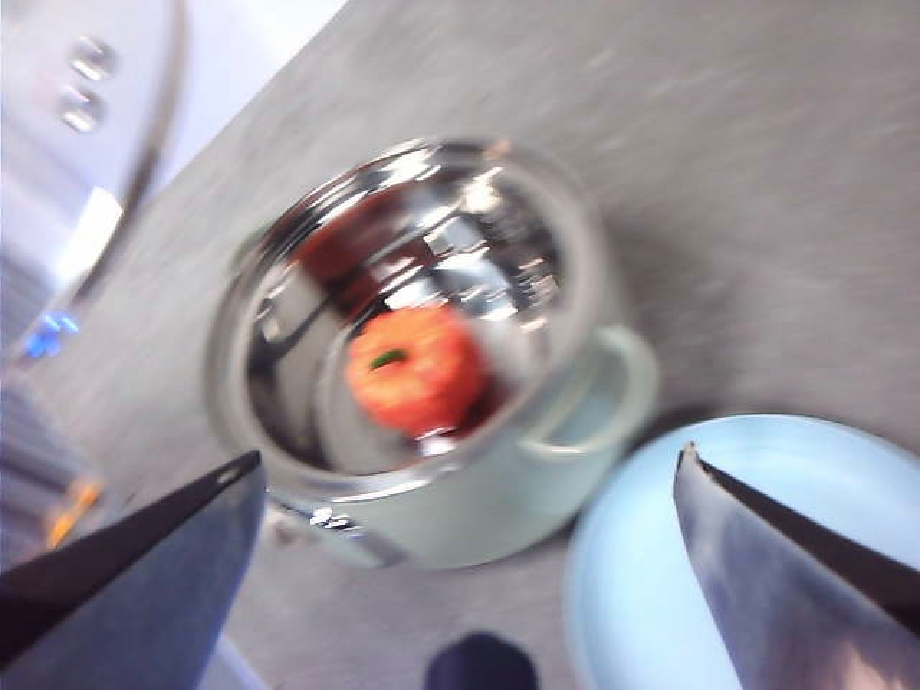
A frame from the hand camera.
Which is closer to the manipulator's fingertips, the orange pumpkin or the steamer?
Closer one's the steamer.
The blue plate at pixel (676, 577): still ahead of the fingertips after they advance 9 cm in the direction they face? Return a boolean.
true
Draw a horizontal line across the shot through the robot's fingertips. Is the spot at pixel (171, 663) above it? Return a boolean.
False.
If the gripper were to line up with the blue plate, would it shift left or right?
Confirmed: right.
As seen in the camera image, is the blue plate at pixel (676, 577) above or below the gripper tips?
The blue plate at pixel (676, 577) appears below the gripper tips in the camera image.
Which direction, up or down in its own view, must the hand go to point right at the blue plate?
The gripper should go down.
